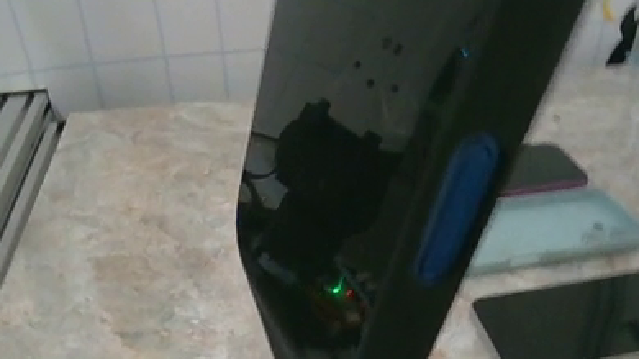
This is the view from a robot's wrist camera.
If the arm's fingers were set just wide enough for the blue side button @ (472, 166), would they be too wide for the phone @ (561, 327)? No.
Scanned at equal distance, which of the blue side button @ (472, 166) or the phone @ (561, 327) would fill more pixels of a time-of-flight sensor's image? The phone.
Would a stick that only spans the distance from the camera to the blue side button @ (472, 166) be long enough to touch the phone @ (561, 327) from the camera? No.
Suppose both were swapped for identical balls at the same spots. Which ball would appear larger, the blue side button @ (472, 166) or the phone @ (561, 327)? The blue side button.
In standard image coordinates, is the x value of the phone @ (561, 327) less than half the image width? No.
